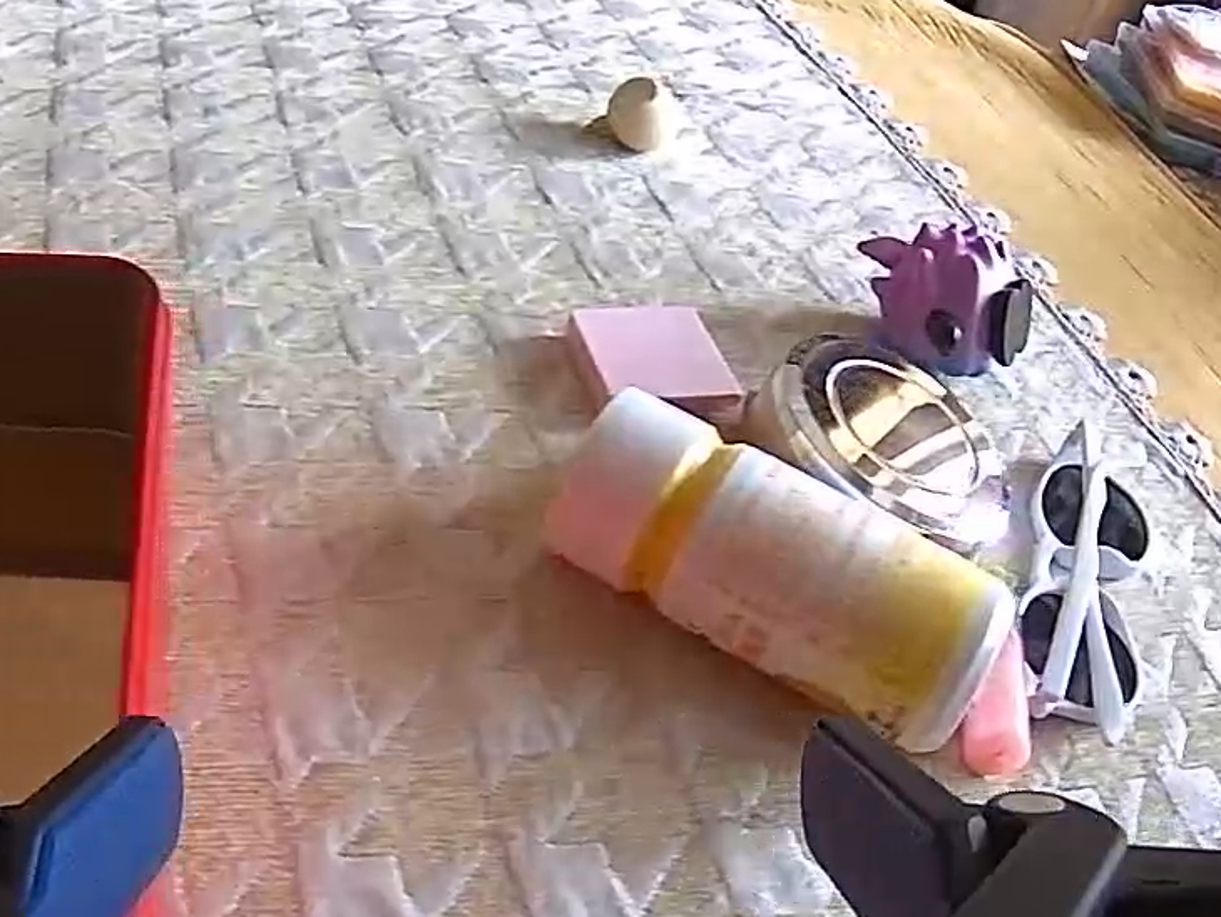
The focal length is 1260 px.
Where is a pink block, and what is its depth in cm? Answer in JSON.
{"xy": [651, 353], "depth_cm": 36.8}
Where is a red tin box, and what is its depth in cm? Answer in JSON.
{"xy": [156, 394], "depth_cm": 24.2}
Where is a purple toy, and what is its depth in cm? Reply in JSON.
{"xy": [949, 312], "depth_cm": 37.9}
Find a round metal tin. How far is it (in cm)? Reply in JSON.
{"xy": [882, 419], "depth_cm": 32.9}
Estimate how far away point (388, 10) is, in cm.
54.9
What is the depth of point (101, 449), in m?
0.302
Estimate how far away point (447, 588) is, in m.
0.302
